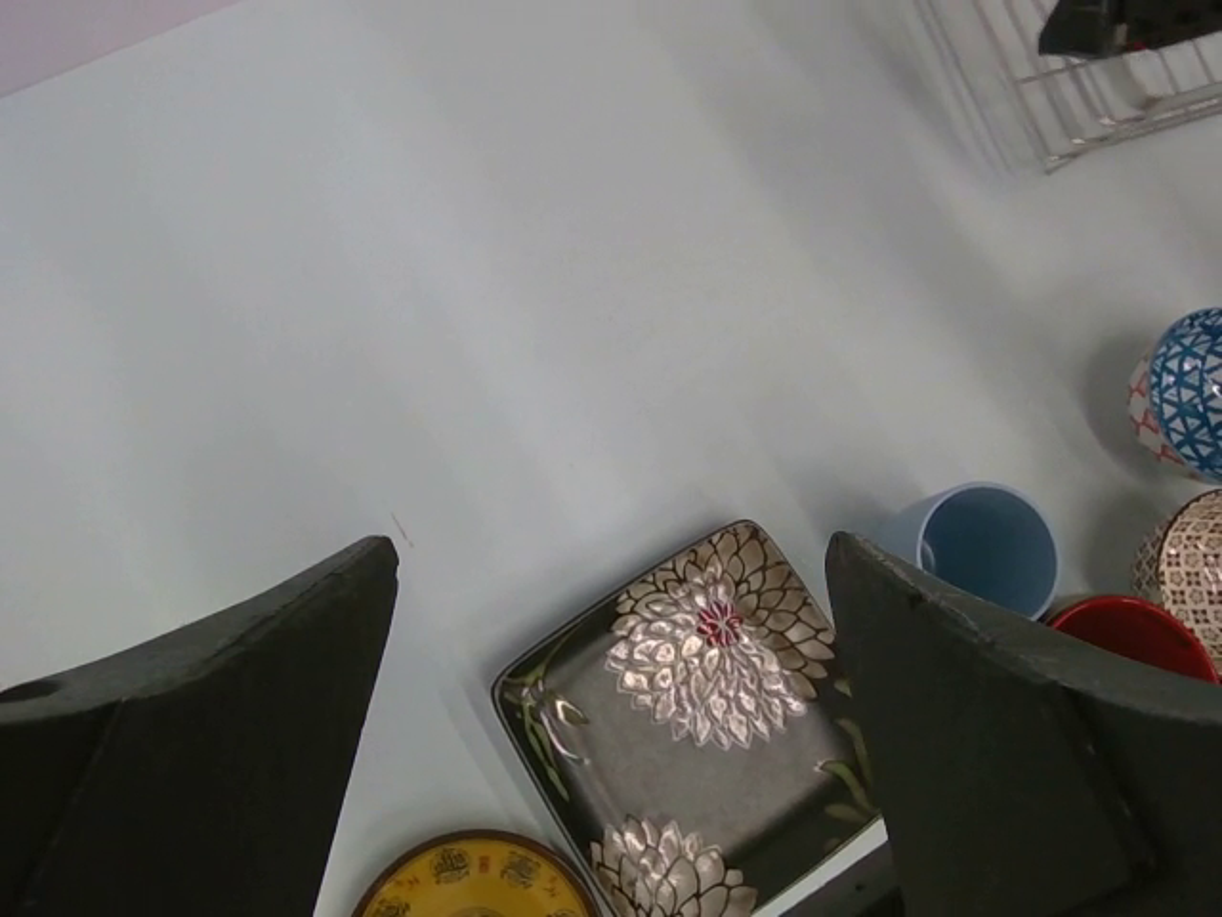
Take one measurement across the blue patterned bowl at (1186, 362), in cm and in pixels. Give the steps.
True size ≈ 9.2 cm
Edges: (1185, 318), (1185, 463)
Size in pixels = 463 - 318 = 145 px
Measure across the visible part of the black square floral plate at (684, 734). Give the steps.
True size ≈ 19.2 cm
Edges: (610, 596), (794, 880)
Size in pixels = √((794 - 610)² + (880 - 596)²) = 338 px
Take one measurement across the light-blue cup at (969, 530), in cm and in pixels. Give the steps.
True size ≈ 7.9 cm
Edges: (917, 504), (1057, 575)
Size in pixels = √((1057 - 917)² + (575 - 504)²) = 157 px
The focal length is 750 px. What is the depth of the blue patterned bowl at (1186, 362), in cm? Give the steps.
Distance = focal length · true size / size in pixels = 750 · 9.2 / 145 = 47.6 cm
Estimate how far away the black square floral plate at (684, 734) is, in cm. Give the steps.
Distance = focal length · true size / size in pixels = 750 · 19.2 / 338 = 42.6 cm
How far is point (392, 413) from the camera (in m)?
0.47
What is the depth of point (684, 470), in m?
0.48
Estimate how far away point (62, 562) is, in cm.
44.1
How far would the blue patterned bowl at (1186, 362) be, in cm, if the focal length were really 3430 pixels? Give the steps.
Distance = focal length · true size / size in pixels = 3430 · 9.2 / 145 = 217.6 cm
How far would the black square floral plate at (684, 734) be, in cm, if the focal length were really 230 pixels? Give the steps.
Distance = focal length · true size / size in pixels = 230 · 19.2 / 338 = 13.1 cm
